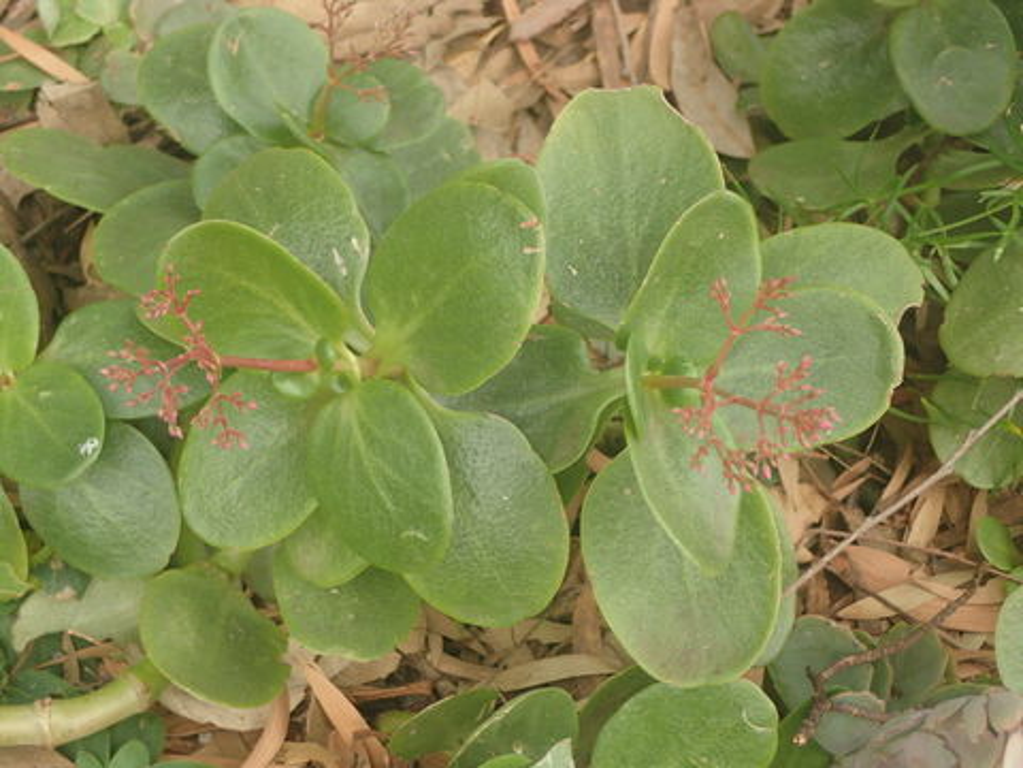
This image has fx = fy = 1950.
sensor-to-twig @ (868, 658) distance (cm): 69.5
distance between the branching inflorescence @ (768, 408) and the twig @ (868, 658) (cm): 16.1
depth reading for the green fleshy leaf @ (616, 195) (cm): 62.4
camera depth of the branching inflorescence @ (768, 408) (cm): 57.2
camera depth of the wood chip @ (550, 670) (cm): 72.5
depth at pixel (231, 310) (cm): 60.0
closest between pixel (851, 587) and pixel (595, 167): pixel (595, 167)
